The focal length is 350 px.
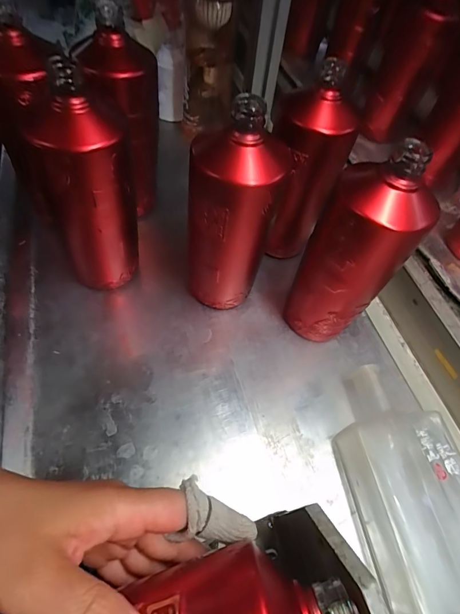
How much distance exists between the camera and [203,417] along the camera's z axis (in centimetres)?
34.0

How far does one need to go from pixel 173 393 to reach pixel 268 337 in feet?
0.41

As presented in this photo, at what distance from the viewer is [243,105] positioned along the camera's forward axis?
0.877ft

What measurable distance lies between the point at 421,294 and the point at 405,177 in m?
0.21

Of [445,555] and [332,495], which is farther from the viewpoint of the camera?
[332,495]

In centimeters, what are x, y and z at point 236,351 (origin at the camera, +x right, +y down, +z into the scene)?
(0.7, 4.9, 38.5)

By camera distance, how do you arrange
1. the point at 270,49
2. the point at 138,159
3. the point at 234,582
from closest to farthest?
the point at 234,582, the point at 138,159, the point at 270,49

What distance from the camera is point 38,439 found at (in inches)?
12.20

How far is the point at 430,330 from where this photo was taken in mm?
416

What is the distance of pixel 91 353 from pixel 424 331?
15.08 inches

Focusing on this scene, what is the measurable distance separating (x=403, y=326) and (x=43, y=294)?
0.44 metres

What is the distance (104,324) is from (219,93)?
478 mm

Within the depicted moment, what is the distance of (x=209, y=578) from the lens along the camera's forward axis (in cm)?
17.8

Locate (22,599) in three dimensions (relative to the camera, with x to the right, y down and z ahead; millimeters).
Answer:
(-87, 122, 147)

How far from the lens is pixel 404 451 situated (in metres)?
0.30

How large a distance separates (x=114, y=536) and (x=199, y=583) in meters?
0.05

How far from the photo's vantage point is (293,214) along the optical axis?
0.43 meters

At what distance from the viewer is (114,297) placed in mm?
405

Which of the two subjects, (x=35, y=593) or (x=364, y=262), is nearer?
(x=35, y=593)

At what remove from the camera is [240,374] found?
371 millimetres

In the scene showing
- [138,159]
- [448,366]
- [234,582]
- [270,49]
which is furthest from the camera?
[270,49]

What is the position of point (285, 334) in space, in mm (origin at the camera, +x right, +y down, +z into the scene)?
(65, 32, 409)
